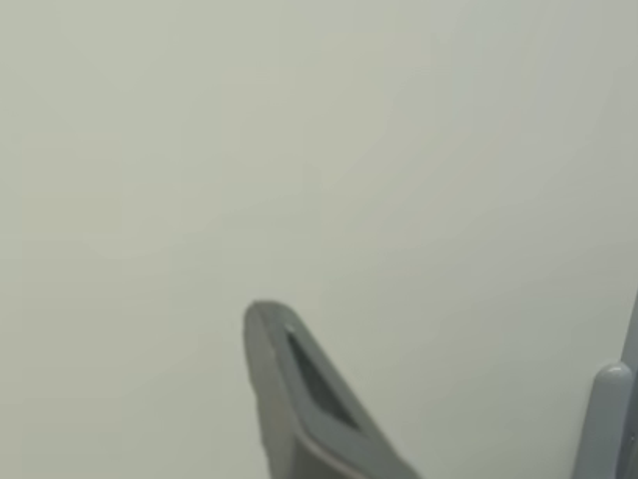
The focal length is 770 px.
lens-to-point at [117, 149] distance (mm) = 609
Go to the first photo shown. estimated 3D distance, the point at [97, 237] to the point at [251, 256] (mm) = 139
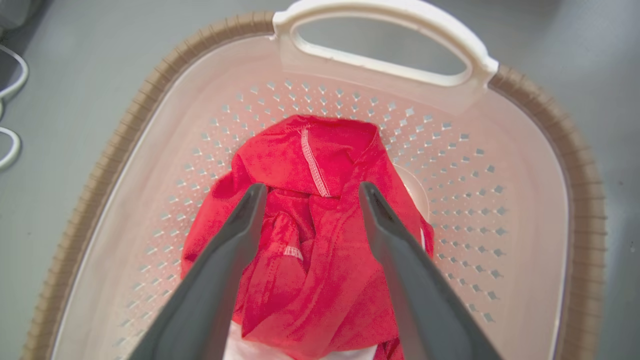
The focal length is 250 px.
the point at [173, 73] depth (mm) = 146
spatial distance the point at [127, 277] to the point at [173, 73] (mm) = 146
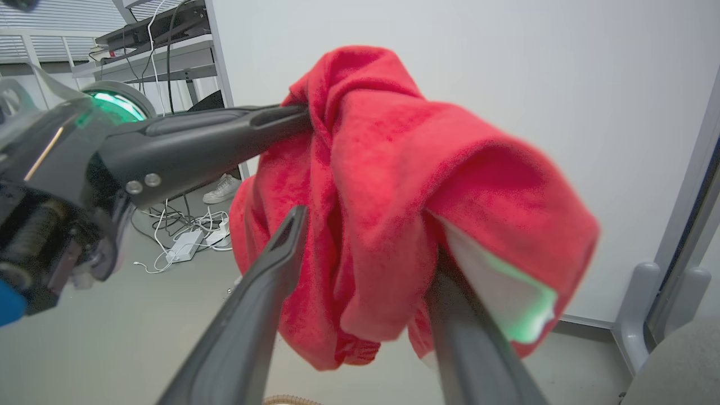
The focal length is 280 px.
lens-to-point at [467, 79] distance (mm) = 505
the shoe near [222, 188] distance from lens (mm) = 1688
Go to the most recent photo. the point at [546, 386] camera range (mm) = 539
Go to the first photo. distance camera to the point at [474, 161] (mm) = 733
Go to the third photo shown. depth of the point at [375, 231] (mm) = 72
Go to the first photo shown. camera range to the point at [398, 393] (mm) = 785
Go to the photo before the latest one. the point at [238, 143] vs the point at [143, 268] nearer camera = point at [143, 268]
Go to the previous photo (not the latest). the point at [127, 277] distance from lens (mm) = 169
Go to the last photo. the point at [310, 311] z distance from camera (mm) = 110
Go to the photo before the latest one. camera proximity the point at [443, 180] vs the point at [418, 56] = point at [443, 180]
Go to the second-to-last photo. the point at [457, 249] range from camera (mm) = 165
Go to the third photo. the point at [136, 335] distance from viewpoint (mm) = 749
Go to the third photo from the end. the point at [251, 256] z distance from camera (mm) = 682
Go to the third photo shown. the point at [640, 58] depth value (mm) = 397
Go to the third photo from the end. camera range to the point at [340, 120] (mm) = 673
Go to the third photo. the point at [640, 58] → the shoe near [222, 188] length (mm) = 1822
